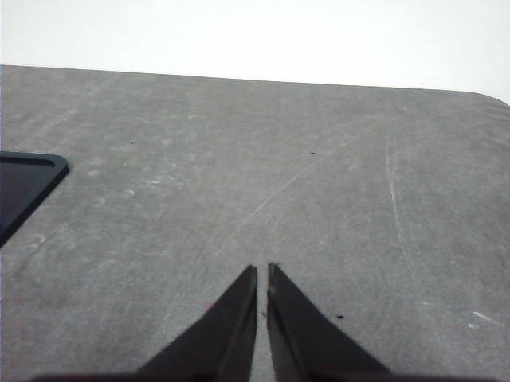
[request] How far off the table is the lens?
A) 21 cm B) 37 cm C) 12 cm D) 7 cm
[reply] A
